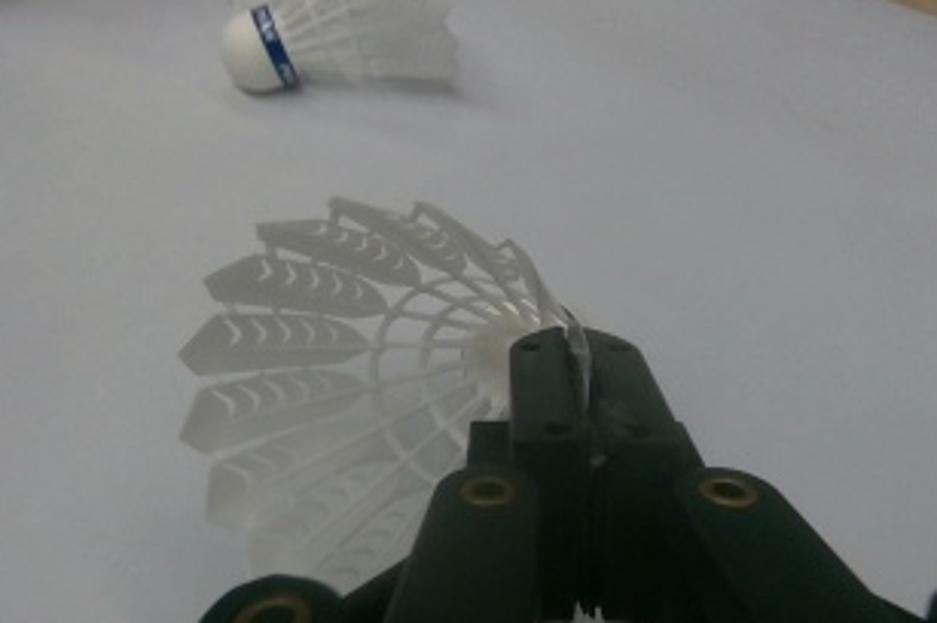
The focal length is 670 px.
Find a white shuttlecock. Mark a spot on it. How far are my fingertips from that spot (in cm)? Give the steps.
Where the fingertips would meet: pixel (555, 388), depth ≈ 11.2 cm
White shuttlecock: pixel (343, 32), depth ≈ 22.3 cm
Forward = object depth - fingertip depth = 22.3 - 11.2 = 11.1 cm
Right of the fingertips ≈ -6.3 cm
Down from the fingertips ≈ -11.4 cm
Distance = sqrt(forward^2 + right^2 + down^2) = sqrt(11.1^2 + (-6.3)^2 + (-11.4)^2) = 17.1 cm
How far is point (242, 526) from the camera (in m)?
0.135
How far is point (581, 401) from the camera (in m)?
0.092
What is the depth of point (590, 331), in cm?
12.6
